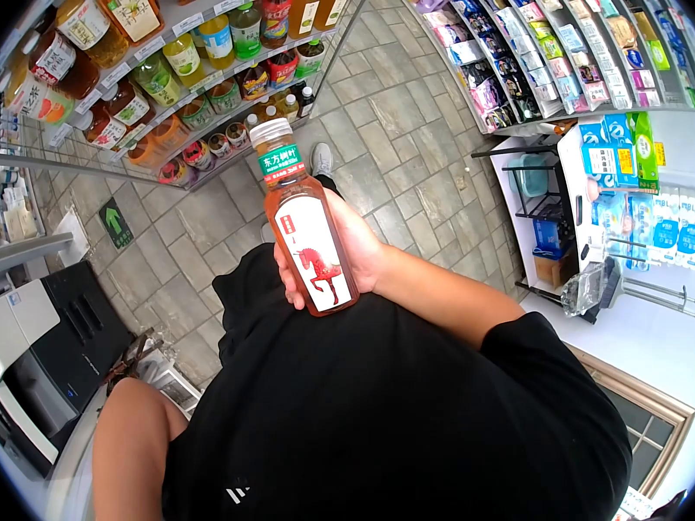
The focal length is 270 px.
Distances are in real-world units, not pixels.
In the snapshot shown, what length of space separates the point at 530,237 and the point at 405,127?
1.25m

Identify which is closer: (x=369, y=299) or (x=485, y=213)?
(x=369, y=299)

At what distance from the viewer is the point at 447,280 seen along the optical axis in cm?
31.4

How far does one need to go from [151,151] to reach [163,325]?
3.374 feet

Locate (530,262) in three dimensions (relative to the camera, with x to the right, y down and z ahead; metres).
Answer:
(1.396, 0.023, 1.694)

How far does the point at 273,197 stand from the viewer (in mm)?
242

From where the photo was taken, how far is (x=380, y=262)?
0.996ft

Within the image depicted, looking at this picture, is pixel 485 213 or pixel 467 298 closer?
pixel 467 298

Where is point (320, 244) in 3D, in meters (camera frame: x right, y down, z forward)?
(-0.025, -0.015, 0.249)

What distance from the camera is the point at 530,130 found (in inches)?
47.71

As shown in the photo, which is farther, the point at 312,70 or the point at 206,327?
the point at 206,327

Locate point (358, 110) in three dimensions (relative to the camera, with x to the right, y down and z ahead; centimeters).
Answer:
(5.5, -82.9, 131.1)

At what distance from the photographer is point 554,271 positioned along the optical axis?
1.48m

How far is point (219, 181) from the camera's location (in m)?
1.19

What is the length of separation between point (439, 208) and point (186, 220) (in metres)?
1.46

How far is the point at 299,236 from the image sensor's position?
24.2 centimetres

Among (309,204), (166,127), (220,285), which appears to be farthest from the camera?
(166,127)

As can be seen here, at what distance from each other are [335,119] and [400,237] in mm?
762

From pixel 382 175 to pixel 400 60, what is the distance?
2.617 feet

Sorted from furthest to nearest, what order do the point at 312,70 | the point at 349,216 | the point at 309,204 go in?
the point at 312,70 > the point at 349,216 > the point at 309,204

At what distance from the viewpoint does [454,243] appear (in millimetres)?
1677

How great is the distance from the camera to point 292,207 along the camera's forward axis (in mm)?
231

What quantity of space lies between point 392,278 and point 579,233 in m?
1.43
